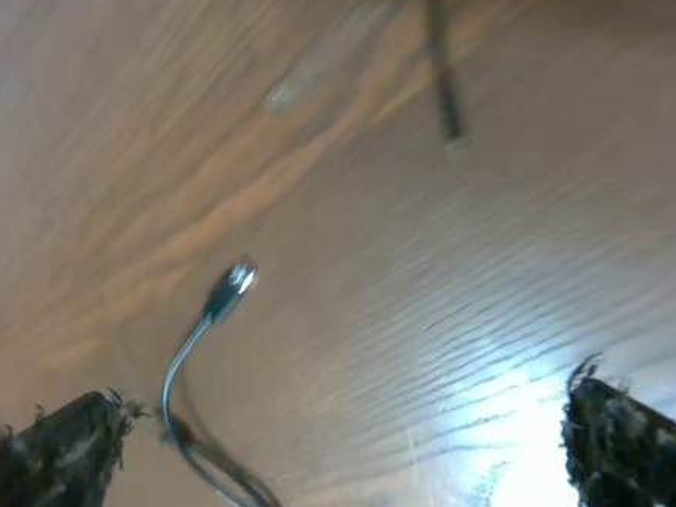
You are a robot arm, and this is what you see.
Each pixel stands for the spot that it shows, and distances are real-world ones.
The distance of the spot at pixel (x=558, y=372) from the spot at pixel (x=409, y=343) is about 7.4 centimetres.
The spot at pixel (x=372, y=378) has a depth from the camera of 28.0 centimetres.
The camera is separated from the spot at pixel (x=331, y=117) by 26.0 centimetres.
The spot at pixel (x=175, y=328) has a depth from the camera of 33.1 centimetres.
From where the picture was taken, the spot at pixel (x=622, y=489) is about 8.1 centimetres away.
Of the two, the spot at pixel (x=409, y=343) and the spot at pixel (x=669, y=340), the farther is the spot at pixel (x=409, y=343).
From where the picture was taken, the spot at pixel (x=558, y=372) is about 24.0 centimetres away.
